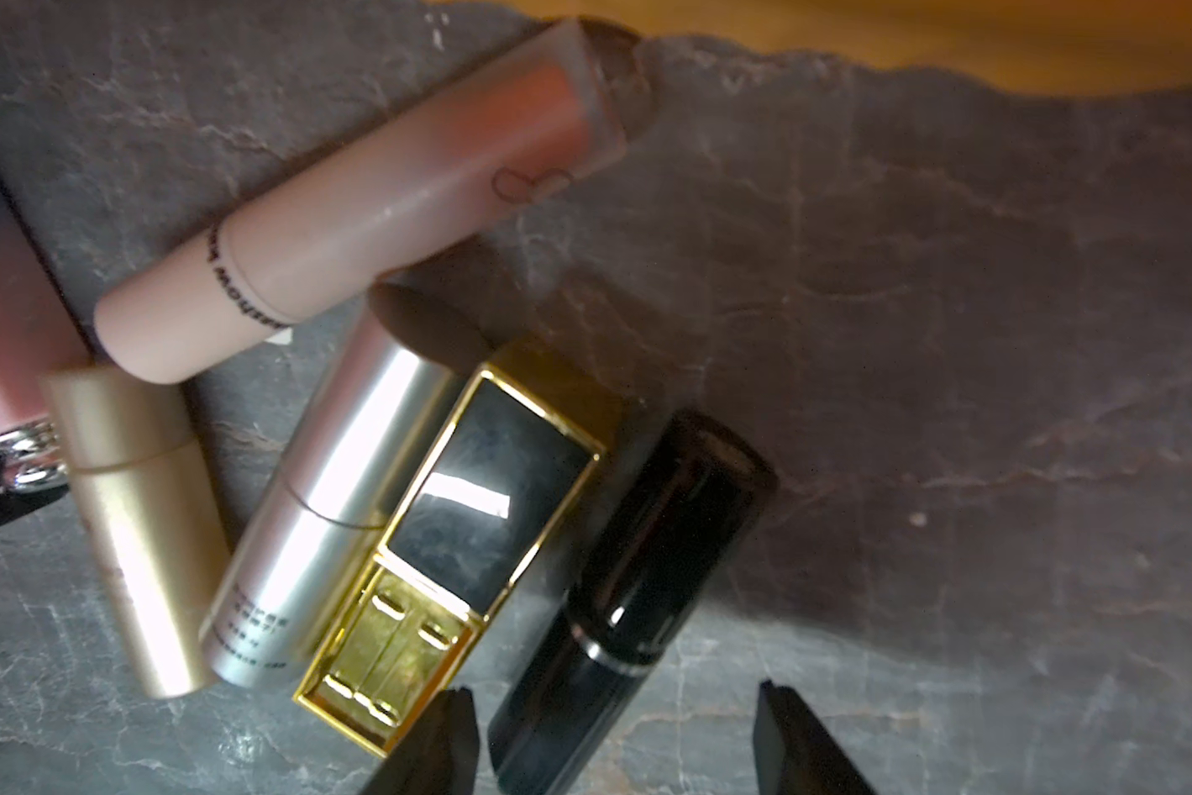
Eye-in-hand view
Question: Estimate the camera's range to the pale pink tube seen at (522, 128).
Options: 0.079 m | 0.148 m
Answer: 0.079 m

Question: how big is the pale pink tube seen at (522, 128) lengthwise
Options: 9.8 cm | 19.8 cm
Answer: 9.8 cm

